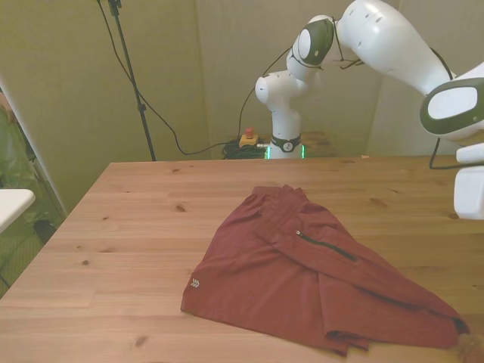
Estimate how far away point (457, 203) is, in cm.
40.2
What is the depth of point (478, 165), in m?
0.386
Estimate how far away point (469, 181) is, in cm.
39.0
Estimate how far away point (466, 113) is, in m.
0.432
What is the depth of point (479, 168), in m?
0.382
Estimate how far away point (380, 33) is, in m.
0.576
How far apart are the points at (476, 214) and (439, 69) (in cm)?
34.7
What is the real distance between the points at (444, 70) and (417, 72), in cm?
4.5
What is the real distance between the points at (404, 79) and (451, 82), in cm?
17.3
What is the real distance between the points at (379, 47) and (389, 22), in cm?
4.6
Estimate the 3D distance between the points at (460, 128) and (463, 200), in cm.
12.7
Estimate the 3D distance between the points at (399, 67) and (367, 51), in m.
0.074
